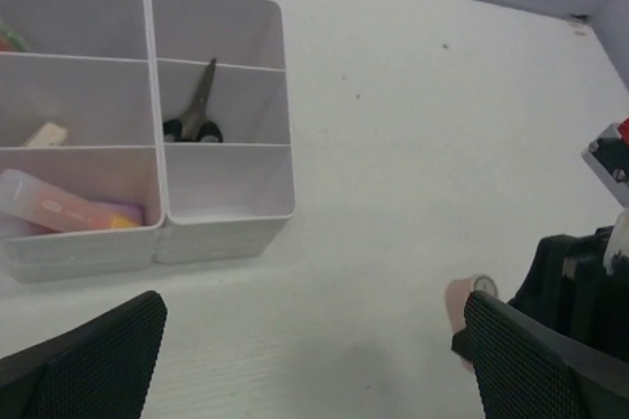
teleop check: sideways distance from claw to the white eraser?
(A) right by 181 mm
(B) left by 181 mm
(B)
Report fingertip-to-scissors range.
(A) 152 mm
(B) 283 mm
(B)
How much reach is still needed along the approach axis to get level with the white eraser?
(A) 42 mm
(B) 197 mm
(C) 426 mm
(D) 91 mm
(B)
